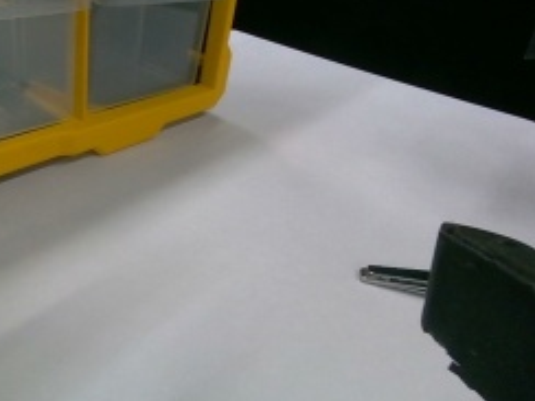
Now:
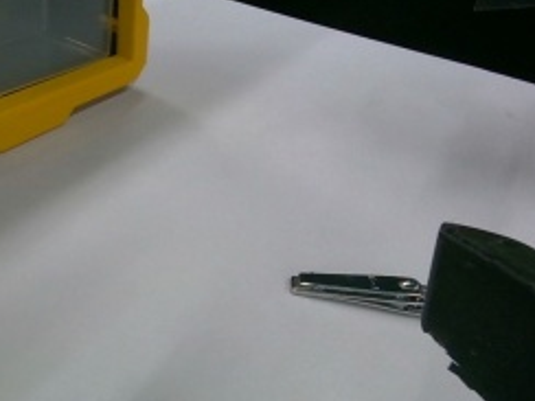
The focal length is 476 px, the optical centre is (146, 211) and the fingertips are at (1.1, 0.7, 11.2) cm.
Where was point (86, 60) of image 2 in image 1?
[175, 86]
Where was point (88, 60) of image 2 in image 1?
[177, 86]
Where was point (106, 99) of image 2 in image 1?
[189, 120]
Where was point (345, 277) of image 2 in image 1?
[408, 270]
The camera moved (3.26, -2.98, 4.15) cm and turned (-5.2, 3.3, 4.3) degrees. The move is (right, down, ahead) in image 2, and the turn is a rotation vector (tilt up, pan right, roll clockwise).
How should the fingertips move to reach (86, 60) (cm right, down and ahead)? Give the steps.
In image 1: (175, 86)
Lens distortion: small
Corrected for the turn = (175, 86) rotated by (5.2, -3.3, -4.3) degrees = (137, 38)
Parallax in x = 137 − 86 = 51 px
Pixels from centre = 137 − 146 = -9 px
Depth = (focal length × move right − pixels from centre × move ahead) ÷ parallax = (476 × 3.26 − (-9) × 4.15) ÷ 51 = (1551.76 − (-37.35)) ÷ 51 = 1589.11 ÷ 51 = 31.2 cm
Right of the camera = (x − centre x) × depth ÷ focal length = (86 − 146) × 31.2 ÷ 476 = -3.9 cm
Down from the camera = (y − centre y) × depth ÷ focal length = (60 − 211) × 31.2 ÷ 476 = -9.9 cm
Offset = (right, down, depth) − fingertips = (-3.9, -9.9, 31.2) − (1.1, 0.7, 11.2) = (-5.0, -10.6, 20.0) cm
Between the fingers? no
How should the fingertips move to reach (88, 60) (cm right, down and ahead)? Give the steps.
In image 1: (177, 86)
Lens distortion: small
Corrected for the turn = (177, 86) rotated by (5.2, -3.3, -4.3) degrees = (139, 38)
Parallax in x = 139 − 88 = 51 px
Pixels from centre = 139 − 146 = -7 px
Depth = (focal length × move right − pixels from centre × move ahead) ÷ parallax = (476 × 3.26 − (-7) × 4.15) ÷ 51 = (1551.76 − (-29.05)) ÷ 51 = 1580.81 ÷ 51 = 31.0 cm
Right of the camera = (x − centre x) × depth ÷ focal length = (88 − 146) × 31.0 ÷ 476 = -3.8 cm
Down from the camera = (y − centre y) × depth ÷ focal length = (60 − 211) × 31.0 ÷ 476 = -9.8 cm
Offset = (right, down, depth) − fingertips = (-3.8, -9.8, 31.0) − (1.1, 0.7, 11.2) = (-4.9, -10.5, 19.8) cm
Between the fingers? no
